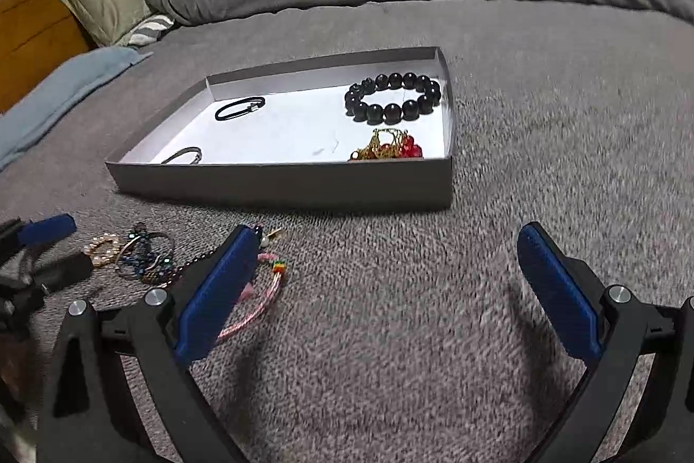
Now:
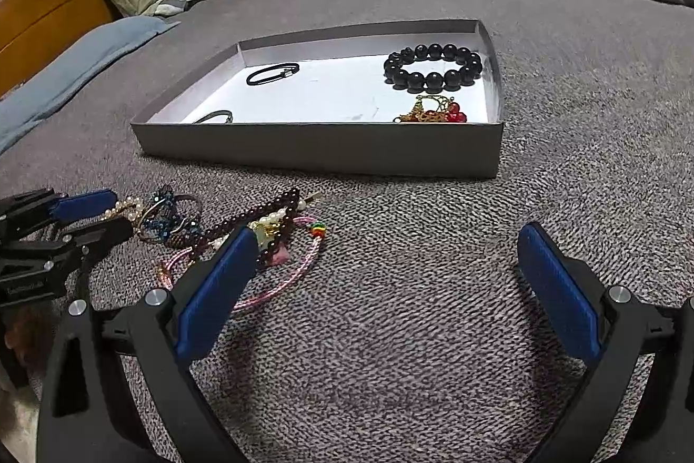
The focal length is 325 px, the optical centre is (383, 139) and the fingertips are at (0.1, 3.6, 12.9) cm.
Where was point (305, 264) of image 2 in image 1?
[267, 299]
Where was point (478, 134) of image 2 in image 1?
[428, 168]
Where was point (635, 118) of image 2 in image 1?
[595, 136]
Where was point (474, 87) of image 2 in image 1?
[433, 115]
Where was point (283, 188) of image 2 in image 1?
[248, 225]
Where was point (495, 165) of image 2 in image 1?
[449, 196]
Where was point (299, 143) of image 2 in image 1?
[260, 182]
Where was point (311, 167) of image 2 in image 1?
[274, 204]
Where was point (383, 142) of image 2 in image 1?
[339, 179]
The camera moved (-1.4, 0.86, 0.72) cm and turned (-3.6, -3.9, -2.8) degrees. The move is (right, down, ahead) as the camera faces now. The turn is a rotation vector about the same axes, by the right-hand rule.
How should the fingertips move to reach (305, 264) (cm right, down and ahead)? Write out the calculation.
Same point in image 1: (267, 299)
Lens distortion: too large to triangulate
Estimated depth ≈ 12.9 cm
Right of the camera ≈ -3.4 cm
Down from the camera ≈ 5.3 cm
Offset = (right, down, depth) - fingertips = (-3.4, 5.3, 12.9) - (0.1, 3.6, 12.9) = (-3.5, 1.7, 0.0) cm
Between the fingers? maybe
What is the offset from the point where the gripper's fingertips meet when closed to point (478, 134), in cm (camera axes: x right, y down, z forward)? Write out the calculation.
Same point in image 1: (428, 168)
Lens distortion: too large to triangulate
Estimated depth ≈ 15.7 cm
Right of the camera = (x - centre x) × depth / focal length = (478 - 383) × 15.7 / 325 = 4.6 cm
Down from the camera = (y - centre y) × depth / focal length = (134 - 139) × 15.7 / 325 = -0.2 cm
Offset = (right, down, depth) - fingertips = (4.6, -0.2, 15.7) - (0.1, 3.6, 12.9) = (4.5, -3.8, 2.8) cm
Between the fingers? no
